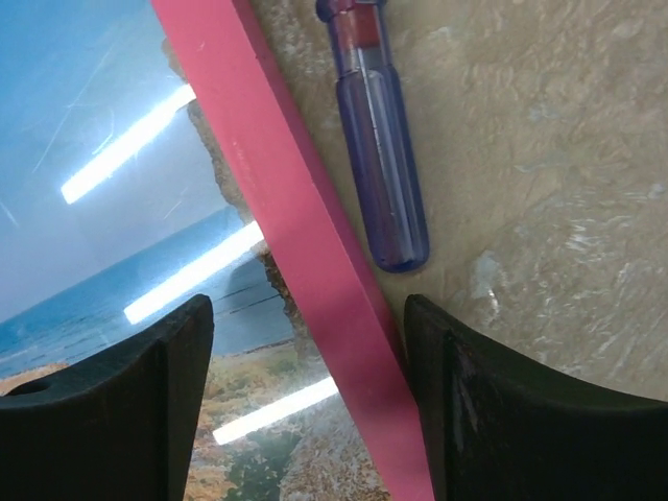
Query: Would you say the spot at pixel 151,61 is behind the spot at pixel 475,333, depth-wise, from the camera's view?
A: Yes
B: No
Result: A
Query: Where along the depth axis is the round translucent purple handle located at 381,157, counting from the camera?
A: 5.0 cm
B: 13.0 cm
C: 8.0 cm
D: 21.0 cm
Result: B
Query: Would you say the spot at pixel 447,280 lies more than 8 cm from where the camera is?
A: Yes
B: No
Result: A
